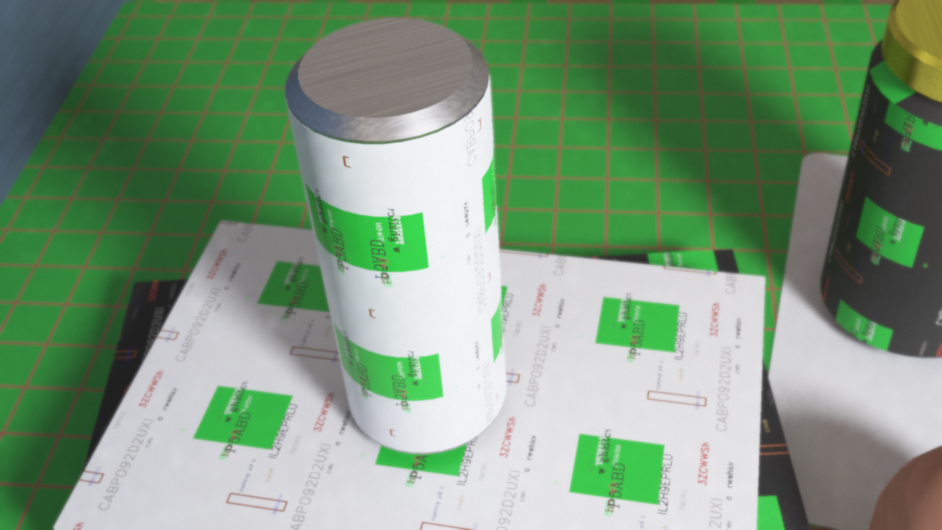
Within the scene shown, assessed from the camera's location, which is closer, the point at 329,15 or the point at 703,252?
the point at 703,252

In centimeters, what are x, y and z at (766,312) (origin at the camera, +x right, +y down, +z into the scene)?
(12.1, 1.9, 46.2)

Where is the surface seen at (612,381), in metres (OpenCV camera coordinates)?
(0.048, 0.040, 0.382)

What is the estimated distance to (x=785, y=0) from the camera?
1.913m

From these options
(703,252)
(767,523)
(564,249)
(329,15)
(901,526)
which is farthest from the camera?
(329,15)

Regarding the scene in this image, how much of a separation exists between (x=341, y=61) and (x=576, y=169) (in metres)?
0.257

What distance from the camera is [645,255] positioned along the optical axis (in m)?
0.459

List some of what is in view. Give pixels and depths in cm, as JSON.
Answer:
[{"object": "can", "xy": [405, 226], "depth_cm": 29.2}]

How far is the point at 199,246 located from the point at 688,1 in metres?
1.565

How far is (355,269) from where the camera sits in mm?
307

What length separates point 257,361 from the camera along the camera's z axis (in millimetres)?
398

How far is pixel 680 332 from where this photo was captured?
397 millimetres

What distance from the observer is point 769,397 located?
0.403 m

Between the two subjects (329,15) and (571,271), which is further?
(329,15)

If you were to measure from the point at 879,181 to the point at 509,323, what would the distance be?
0.455ft

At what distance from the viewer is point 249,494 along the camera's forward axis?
0.357m

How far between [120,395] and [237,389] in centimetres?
5.9

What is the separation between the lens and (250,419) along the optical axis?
0.379m
